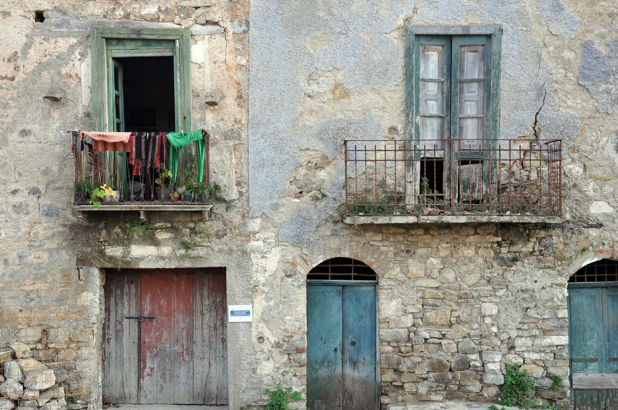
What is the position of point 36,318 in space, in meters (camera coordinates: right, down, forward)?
(-3.51, 1.46, 6.65)

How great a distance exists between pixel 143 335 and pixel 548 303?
17.5 ft

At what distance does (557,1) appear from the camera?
677 cm

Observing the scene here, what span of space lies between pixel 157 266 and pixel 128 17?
325cm

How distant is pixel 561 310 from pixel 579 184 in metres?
1.62

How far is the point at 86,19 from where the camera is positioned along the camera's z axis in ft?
21.8

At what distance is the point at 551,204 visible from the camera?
6.57 m

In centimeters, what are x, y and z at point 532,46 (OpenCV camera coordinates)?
(284, -201, 679)

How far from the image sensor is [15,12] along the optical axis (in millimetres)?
6608

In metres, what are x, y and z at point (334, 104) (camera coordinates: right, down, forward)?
(0.32, -1.29, 6.77)

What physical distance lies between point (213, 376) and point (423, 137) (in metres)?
4.29

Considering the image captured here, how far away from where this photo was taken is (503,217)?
6.30 meters

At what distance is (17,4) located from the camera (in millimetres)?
6605

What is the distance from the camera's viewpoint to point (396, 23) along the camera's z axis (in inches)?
266

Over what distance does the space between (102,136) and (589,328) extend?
262 inches

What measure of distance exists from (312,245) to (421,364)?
6.75ft

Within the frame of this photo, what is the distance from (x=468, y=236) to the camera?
267 inches

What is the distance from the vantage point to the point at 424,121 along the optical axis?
6.90 meters
